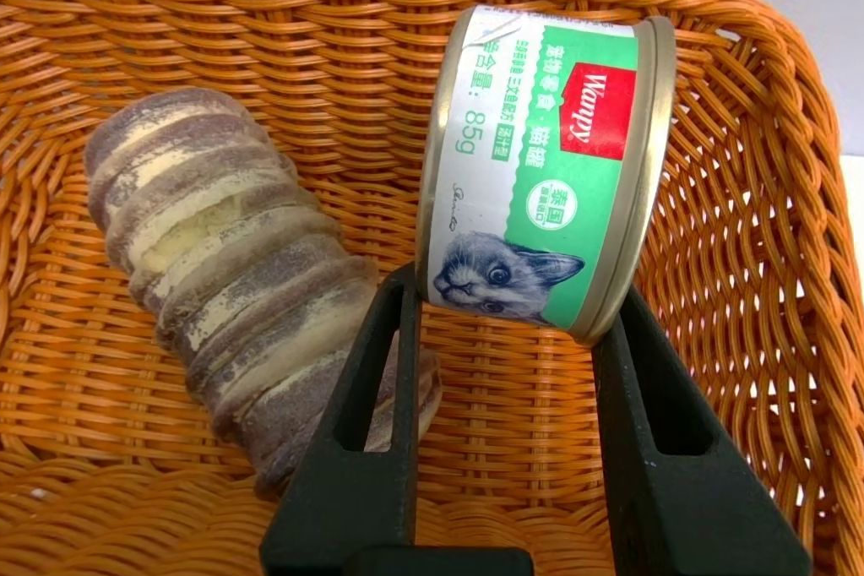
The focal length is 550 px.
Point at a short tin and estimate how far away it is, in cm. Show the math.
Position in the image: (542, 164)
Opposite edges: (426, 147), (657, 186)
Size in the image = √((657 − 426)² + (186 − 147)²) = 234 px
Physical size ≈ 4.2 cm
Distance = focal length × physical size ÷ size in the image = 550 × 4.2 ÷ 234 = 9.9 cm
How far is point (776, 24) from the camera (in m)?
0.17
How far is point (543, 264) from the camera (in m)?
0.11
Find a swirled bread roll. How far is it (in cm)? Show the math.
Position in the image: (238, 278)
Opposite edges: (157, 334), (319, 208)
Size in the image = √((319 − 157)² + (334 − 208)²) = 205 px
Physical size ≈ 6.4 cm
Distance = focal length × physical size ÷ size in the image = 550 × 6.4 ÷ 205 = 17.2 cm
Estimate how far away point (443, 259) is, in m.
0.11
